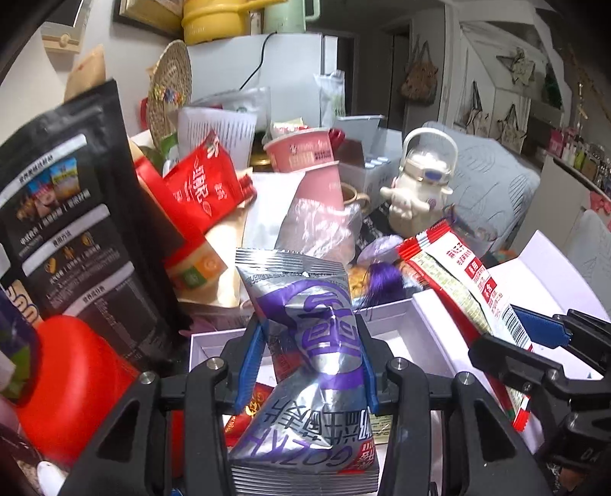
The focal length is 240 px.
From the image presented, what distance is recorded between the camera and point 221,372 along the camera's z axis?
7.2cm

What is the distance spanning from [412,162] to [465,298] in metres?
0.290

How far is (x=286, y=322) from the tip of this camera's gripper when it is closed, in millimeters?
37

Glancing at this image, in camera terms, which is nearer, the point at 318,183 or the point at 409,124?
the point at 318,183

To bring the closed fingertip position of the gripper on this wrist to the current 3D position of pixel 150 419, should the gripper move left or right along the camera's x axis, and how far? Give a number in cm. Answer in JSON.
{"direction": "left", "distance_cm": 4.5}

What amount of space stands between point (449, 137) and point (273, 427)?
1.334 feet

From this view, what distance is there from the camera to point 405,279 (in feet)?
0.802

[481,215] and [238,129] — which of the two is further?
[481,215]

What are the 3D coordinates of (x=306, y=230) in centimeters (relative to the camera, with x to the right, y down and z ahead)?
(0.2, -2.5, 21.1)

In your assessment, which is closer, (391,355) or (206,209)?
(391,355)

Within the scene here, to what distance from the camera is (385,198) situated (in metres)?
0.370

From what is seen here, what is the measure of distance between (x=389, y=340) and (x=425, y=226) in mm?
196

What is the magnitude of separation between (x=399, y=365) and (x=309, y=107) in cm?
82.5

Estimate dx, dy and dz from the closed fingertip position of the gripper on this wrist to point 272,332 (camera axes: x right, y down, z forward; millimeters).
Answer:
(-14, -1, -29)

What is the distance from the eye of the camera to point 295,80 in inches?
24.14

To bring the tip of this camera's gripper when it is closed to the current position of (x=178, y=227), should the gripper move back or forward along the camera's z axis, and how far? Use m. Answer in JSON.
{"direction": "forward", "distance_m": 0.030}

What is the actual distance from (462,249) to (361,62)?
3.773m

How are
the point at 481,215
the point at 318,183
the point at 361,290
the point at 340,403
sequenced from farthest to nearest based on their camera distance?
the point at 481,215 → the point at 318,183 → the point at 361,290 → the point at 340,403

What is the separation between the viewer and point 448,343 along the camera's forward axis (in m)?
0.175

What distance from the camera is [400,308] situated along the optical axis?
22.2cm

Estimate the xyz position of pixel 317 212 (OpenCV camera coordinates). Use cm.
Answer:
(1.3, -4.4, 22.5)

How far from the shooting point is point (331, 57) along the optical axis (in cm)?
57.1

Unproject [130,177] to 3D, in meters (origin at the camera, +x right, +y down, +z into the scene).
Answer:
(-0.120, -0.056, 0.122)

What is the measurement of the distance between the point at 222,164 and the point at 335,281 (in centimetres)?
23.3

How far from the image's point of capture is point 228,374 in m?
0.073

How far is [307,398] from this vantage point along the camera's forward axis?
0.068 metres

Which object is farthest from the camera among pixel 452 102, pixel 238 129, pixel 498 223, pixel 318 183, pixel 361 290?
pixel 452 102
